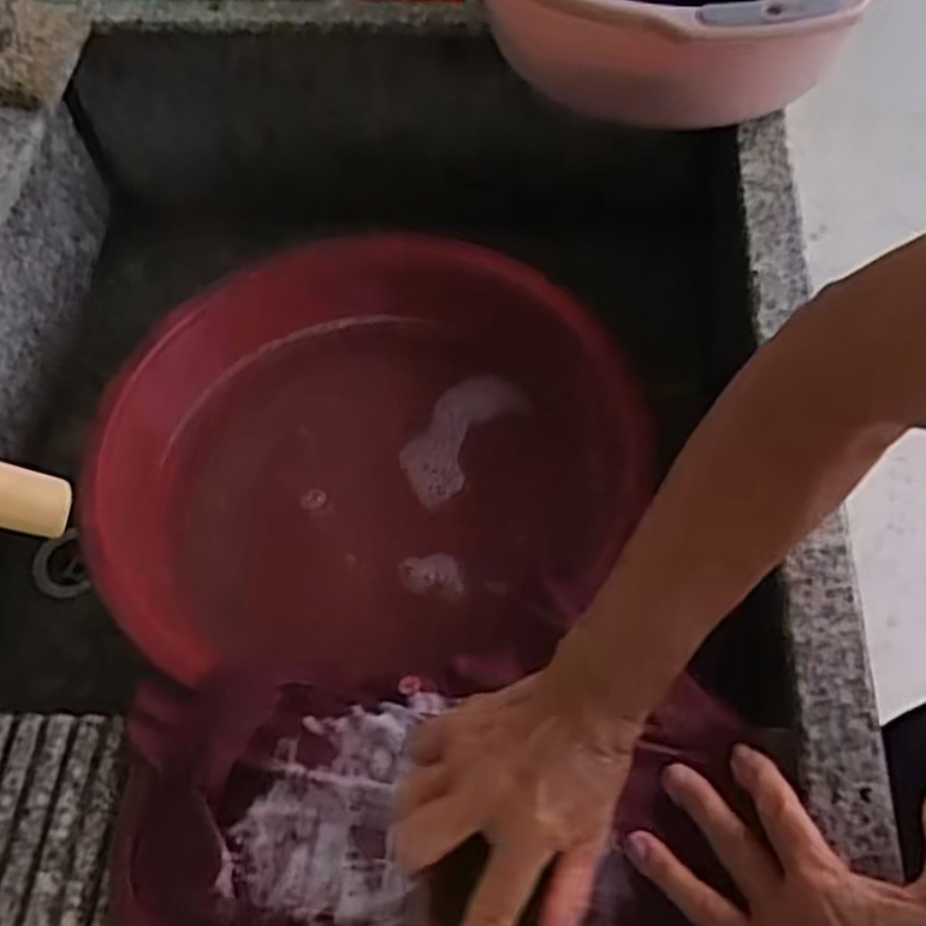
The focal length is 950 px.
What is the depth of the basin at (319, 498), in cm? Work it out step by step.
Endpoints: (80, 472), (652, 472)
True span ≈ 40.5 cm
Apparent span = 652 − 80 = 572 px
Distance = focal length × true span / apparent span = 950 × 40.5 / 572 = 67.3 cm
